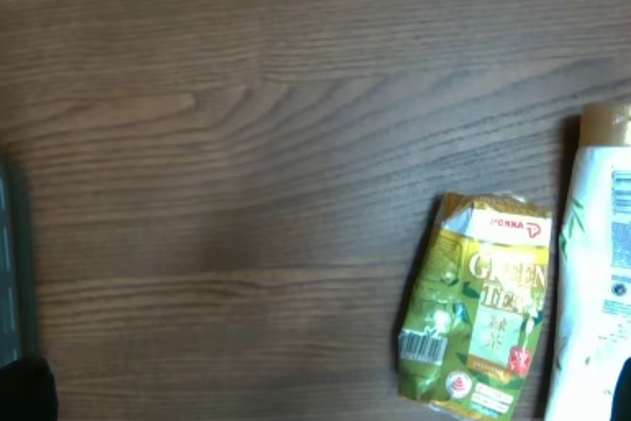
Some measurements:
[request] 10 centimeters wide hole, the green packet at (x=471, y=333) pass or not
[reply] yes
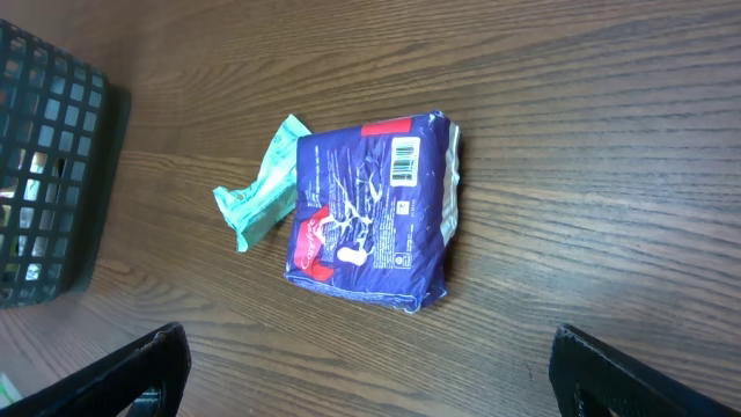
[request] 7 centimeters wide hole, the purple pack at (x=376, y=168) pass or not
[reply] no
